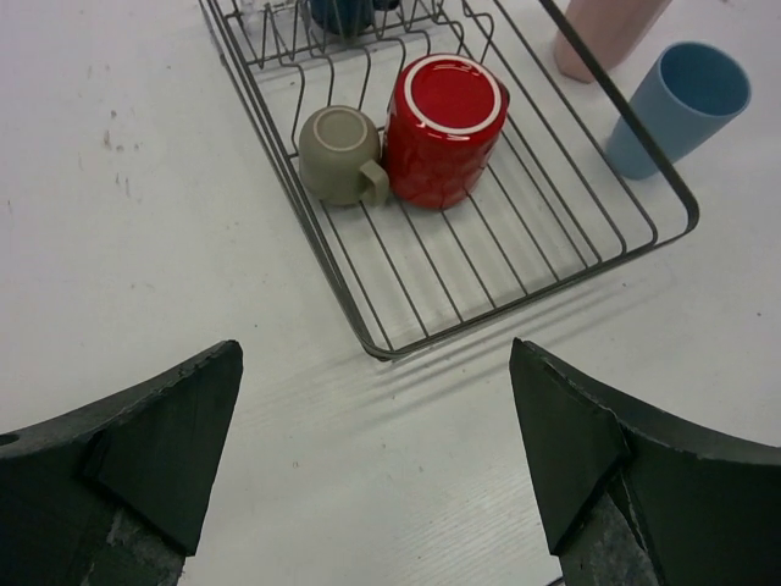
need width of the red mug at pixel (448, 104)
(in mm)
79 millimetres
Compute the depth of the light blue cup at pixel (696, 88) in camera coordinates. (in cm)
41.0 centimetres
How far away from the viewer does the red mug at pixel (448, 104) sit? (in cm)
33.1 centimetres
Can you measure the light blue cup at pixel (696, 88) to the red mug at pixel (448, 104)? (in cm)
24.3 centimetres
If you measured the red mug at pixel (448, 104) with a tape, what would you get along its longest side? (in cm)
11.5 centimetres
